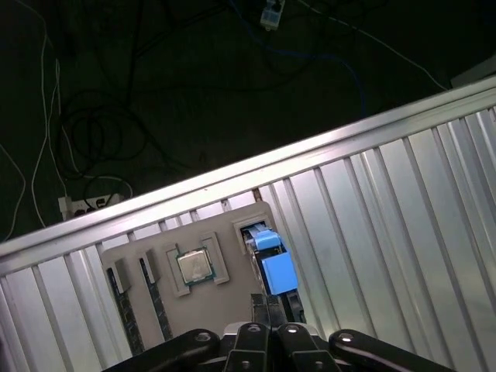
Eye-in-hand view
For my lab report, what is the width of the square processor chip?

3.3 centimetres.

What is the true 3D distance from the disk @ (278, 268) to the grey fixture tray @ (232, 310)?

17.5 centimetres.

What's the depth of the square processor chip in this frame?

34.8 centimetres.

